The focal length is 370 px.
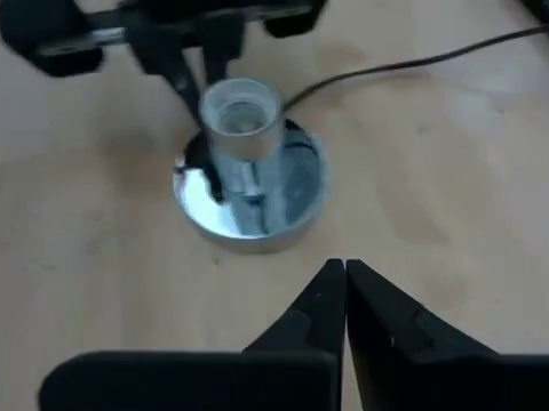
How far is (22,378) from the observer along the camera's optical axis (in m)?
0.206

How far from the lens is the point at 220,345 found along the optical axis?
210 millimetres

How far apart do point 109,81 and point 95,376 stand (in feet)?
1.039

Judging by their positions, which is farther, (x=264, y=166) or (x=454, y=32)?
(x=454, y=32)

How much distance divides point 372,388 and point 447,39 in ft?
1.119

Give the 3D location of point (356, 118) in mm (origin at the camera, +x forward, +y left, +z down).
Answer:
(286, -64, -68)

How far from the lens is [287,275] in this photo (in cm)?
22.8

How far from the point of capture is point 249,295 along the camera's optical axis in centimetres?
22.3

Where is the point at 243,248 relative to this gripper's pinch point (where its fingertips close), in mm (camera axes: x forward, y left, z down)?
(127, 39, 8)

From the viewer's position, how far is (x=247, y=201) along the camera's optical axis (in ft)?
0.784

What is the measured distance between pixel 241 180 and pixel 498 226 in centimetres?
17.4

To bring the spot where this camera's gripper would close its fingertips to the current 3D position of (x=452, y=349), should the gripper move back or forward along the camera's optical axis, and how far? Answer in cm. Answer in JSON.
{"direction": "back", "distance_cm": 5.2}

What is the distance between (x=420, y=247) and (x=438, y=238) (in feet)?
0.049

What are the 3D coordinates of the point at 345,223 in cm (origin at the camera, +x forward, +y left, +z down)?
(24.6, -4.8, 1.2)

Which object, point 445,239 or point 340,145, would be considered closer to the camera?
point 445,239

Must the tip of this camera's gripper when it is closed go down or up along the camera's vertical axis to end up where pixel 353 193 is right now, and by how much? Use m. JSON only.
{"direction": "up", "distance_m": 0.028}

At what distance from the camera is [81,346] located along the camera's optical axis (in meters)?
0.213

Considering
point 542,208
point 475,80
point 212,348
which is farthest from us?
point 475,80

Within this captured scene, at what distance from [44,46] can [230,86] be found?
0.378 ft

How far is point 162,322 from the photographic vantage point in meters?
0.217

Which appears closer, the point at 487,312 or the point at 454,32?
the point at 487,312

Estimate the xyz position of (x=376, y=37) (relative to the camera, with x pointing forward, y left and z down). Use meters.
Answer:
(0.326, -0.092, -0.151)

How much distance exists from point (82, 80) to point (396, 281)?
0.285 meters

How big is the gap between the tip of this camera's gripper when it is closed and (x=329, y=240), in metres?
0.133

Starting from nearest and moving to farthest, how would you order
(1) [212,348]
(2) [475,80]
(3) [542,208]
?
(1) [212,348] < (3) [542,208] < (2) [475,80]

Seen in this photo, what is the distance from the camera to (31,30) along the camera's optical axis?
21.7 cm

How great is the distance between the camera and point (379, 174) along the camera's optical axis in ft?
0.863
